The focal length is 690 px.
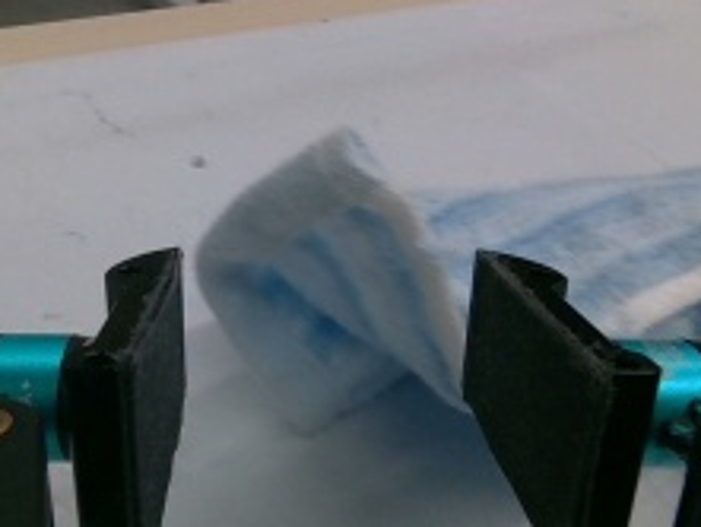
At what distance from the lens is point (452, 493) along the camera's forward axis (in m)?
0.173

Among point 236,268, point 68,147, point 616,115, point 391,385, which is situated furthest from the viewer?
point 616,115

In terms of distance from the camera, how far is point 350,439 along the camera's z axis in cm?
17.8

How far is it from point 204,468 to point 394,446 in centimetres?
4.9

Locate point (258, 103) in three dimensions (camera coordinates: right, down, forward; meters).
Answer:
(-0.040, -0.068, 0.292)

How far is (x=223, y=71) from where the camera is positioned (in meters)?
0.306

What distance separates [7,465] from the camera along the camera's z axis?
0.058 meters

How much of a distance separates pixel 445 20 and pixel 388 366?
26.7 centimetres

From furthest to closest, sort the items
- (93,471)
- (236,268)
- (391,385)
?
(391,385) → (236,268) → (93,471)

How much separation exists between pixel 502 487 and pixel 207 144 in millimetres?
162

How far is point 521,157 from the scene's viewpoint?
0.984 feet

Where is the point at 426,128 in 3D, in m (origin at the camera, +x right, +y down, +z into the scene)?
(0.031, -0.057, 0.302)

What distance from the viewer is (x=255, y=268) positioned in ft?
0.554

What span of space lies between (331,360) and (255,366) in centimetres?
2.0

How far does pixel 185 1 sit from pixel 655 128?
5.316 ft

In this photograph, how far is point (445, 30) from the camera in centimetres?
38.2

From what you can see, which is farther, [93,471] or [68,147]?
[68,147]

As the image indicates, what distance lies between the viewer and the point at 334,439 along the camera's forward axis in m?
0.177

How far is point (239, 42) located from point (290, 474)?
0.753 ft

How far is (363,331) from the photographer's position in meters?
0.167

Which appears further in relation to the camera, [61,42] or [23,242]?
[61,42]

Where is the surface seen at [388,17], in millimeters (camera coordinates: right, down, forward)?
(19, -134, 384)

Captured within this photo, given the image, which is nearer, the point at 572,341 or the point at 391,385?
the point at 572,341
